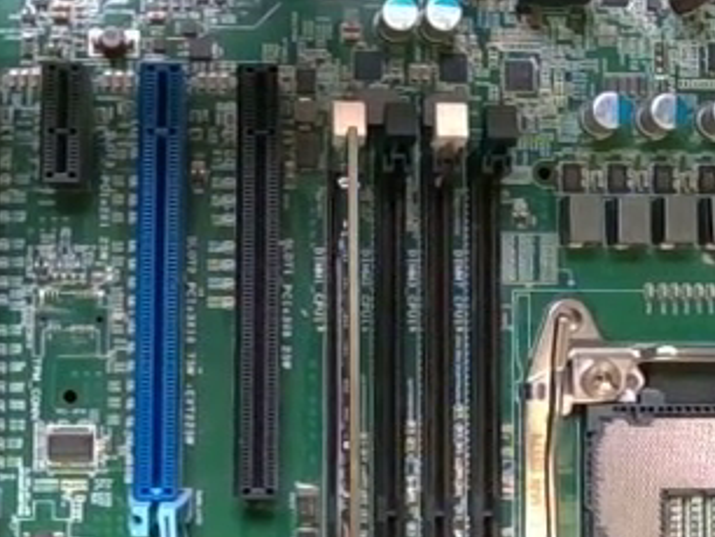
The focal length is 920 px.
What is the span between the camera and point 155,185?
0.19 meters

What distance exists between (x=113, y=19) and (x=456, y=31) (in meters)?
0.08

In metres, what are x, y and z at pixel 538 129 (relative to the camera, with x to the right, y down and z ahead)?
(0.040, -0.031, 0.208)

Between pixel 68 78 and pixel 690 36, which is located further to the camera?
pixel 690 36

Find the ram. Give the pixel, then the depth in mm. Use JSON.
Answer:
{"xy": [349, 391], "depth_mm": 192}

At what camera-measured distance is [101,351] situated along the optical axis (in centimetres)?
19.4

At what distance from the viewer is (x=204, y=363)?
0.20 m

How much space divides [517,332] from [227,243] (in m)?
0.07

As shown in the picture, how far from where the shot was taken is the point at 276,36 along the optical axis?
0.20 metres

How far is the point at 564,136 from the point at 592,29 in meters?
0.03

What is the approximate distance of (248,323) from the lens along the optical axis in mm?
195

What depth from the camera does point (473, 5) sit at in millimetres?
208

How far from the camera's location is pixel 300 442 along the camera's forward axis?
19.7 centimetres

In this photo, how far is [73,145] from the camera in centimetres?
18.7

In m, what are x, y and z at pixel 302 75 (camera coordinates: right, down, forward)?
(-0.012, -0.042, 0.203)

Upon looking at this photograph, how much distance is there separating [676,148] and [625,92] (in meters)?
0.02

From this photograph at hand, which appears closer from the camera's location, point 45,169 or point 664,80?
point 45,169

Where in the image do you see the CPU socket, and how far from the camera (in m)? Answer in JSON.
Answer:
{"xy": [699, 519], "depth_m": 0.204}
